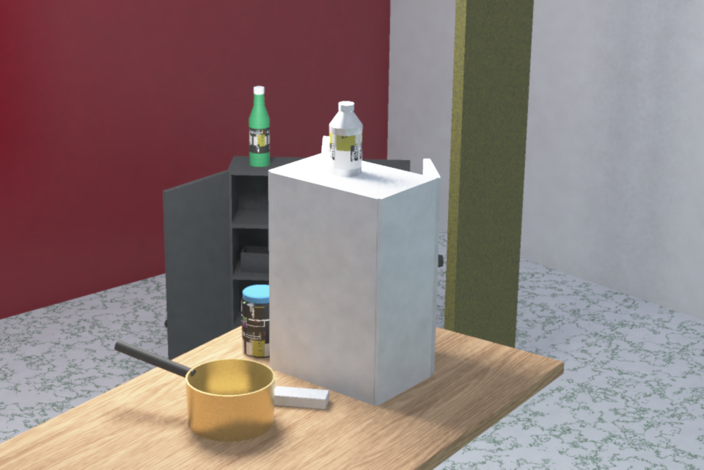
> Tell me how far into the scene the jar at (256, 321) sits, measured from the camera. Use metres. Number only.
2.98
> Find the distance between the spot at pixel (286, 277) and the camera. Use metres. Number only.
2.86
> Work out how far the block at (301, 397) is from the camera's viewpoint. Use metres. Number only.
2.78
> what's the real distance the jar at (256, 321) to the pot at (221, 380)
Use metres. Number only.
0.23
